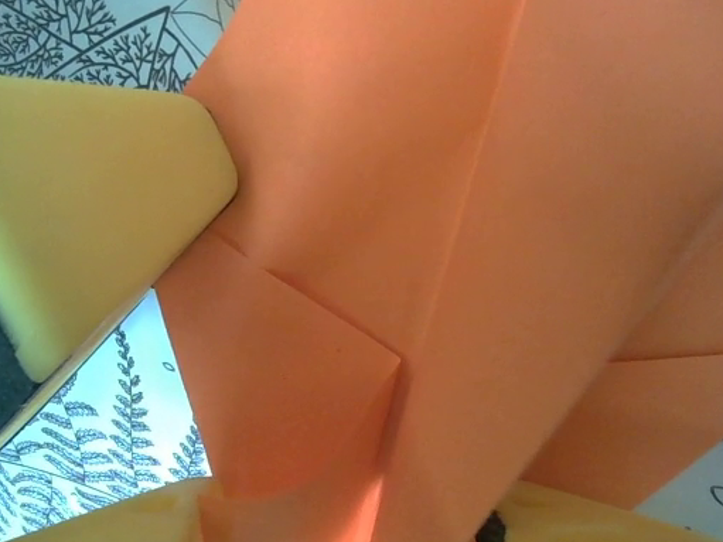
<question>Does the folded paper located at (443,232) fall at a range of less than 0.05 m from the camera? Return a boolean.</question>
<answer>false</answer>
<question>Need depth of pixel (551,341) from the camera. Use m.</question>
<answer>~0.068 m</answer>
